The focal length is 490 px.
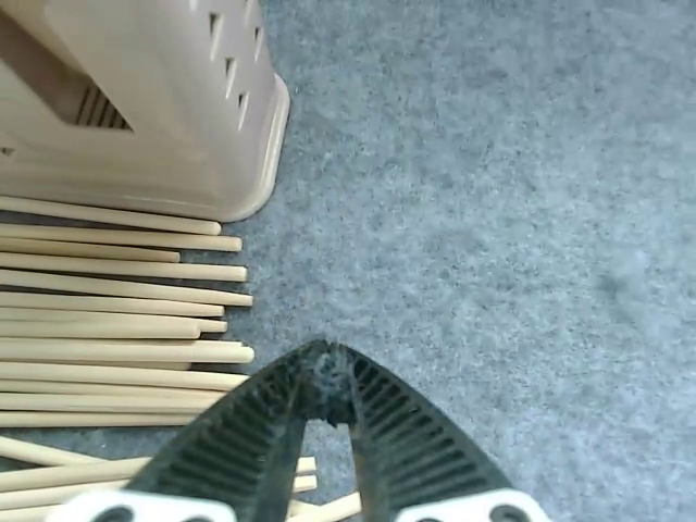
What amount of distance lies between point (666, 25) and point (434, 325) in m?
0.179

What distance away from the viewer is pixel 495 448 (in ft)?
0.546

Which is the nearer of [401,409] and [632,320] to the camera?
[401,409]

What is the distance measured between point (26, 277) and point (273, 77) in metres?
0.120

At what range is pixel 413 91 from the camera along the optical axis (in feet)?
0.696

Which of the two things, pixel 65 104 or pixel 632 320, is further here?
pixel 632 320

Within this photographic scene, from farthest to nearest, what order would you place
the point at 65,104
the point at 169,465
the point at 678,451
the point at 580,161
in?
the point at 580,161
the point at 678,451
the point at 65,104
the point at 169,465

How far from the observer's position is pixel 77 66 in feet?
0.425

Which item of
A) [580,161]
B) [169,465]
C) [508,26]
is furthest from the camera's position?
[508,26]

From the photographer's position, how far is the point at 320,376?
0.111 meters

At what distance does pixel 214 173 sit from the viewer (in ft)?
0.544

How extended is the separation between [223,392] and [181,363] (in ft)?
0.060

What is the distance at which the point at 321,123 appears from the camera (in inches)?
8.16

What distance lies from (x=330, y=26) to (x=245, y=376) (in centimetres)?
15.8

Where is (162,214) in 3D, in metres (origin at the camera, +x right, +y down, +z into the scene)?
(-0.078, -0.018, 0.192)

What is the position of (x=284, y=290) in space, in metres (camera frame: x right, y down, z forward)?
(-0.029, 0.011, 0.184)

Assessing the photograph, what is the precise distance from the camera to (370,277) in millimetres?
186

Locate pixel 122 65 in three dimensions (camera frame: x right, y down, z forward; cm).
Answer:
(-5.5, -4.5, 11.3)

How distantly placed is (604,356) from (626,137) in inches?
3.68

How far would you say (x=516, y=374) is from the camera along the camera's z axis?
174mm

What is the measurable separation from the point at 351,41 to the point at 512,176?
0.094 meters

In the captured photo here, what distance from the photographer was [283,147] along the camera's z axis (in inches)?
8.03

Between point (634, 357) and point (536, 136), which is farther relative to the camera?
point (536, 136)
